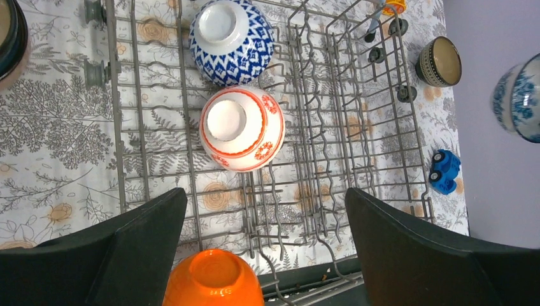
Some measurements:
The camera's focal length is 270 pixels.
**What's the minimum gripper opening that fits around the red-and-white bowl located at [242, 120]?
Options: 7.2 centimeters | 14.4 centimeters | 10.2 centimeters**
10.2 centimeters

**Distance between the orange bowl located at [213, 280] and the floral table cover located at [58, 180] please
Options: 76.2 centimeters | 48.9 centimeters | 31.4 centimeters | 20.1 centimeters**
20.1 centimeters

